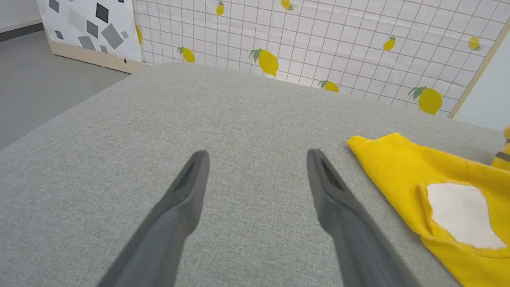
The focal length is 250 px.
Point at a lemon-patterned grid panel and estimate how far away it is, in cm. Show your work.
Pixel: (331, 31)
Edge pixels: (143, 40), (495, 40)
Size in pixels = 495 − 143 = 352 px
Real size ≈ 121.6 cm
Depth = focal length × real size / size in pixels = 250 × 121.6 / 352 = 86.4 cm
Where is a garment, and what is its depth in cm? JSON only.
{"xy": [485, 220], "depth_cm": 20.7}
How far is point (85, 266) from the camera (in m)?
0.170
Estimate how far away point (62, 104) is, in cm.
93.5
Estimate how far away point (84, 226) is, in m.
0.191
